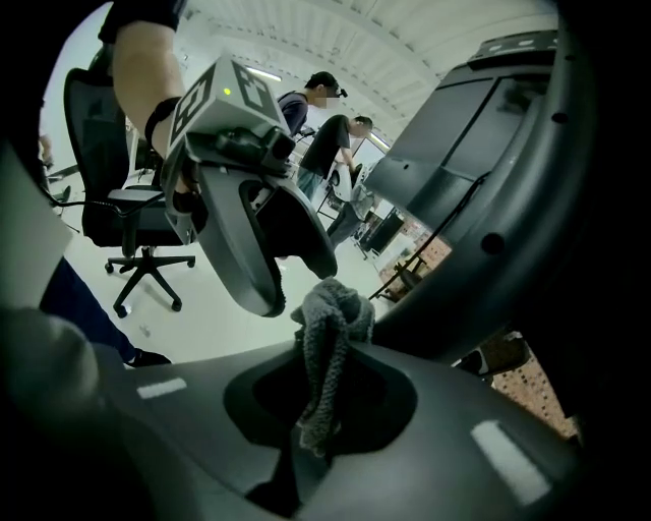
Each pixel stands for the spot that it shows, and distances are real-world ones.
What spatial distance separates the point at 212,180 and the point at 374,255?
10.650 feet

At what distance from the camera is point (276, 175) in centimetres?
12.7

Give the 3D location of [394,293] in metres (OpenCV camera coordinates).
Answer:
(1.122, 0.553, 2.380)

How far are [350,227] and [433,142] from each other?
183.0cm

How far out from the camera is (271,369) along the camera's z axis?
0.06 metres

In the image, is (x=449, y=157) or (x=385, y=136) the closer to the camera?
(x=449, y=157)

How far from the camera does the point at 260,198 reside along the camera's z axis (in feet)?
0.43

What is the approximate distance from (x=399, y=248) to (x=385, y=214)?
27.67 inches

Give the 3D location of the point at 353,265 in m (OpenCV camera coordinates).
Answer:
(0.484, 0.089, 2.678)

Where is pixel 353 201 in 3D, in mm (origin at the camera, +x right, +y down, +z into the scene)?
(345, -732, 1849)

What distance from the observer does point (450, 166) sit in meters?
0.21

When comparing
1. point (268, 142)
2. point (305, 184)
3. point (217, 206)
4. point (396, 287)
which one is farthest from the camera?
point (396, 287)

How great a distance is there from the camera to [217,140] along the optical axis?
0.07 metres

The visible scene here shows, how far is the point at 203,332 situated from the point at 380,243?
10.515 ft

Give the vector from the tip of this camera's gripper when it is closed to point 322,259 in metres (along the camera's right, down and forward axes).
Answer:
(0.004, -0.053, 0.034)

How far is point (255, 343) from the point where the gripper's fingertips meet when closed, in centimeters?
104.0

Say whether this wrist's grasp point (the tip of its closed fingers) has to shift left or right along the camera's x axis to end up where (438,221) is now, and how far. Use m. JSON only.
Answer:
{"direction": "right", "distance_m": 0.182}

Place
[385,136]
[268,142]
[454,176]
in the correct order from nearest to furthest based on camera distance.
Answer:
[268,142] → [454,176] → [385,136]

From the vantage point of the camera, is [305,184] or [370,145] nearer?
[305,184]

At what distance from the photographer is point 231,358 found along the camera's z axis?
0.06 meters

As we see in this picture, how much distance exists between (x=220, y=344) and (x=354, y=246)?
302.7 cm

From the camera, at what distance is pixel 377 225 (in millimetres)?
3077

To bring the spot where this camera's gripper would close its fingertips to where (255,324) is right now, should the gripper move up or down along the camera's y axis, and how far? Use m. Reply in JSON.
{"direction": "down", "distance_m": 0.405}

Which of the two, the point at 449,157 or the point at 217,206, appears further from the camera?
the point at 449,157

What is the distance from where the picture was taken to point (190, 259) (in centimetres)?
89.4

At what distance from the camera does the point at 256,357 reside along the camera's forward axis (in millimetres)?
67

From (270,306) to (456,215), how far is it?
0.862 ft
